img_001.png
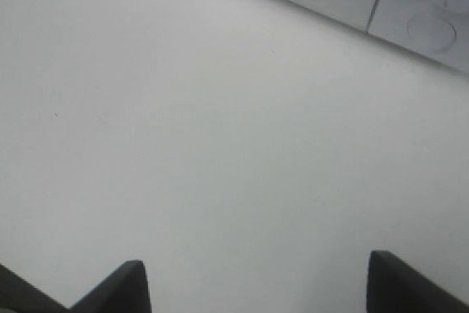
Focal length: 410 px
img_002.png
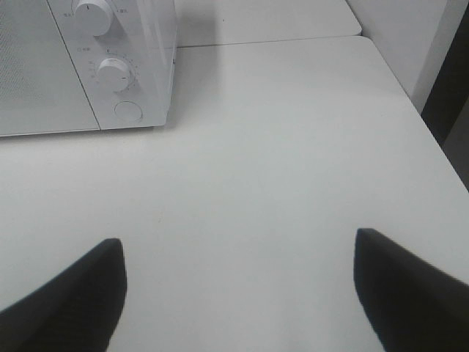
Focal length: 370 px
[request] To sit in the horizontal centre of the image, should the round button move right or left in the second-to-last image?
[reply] left
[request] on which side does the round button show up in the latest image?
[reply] left
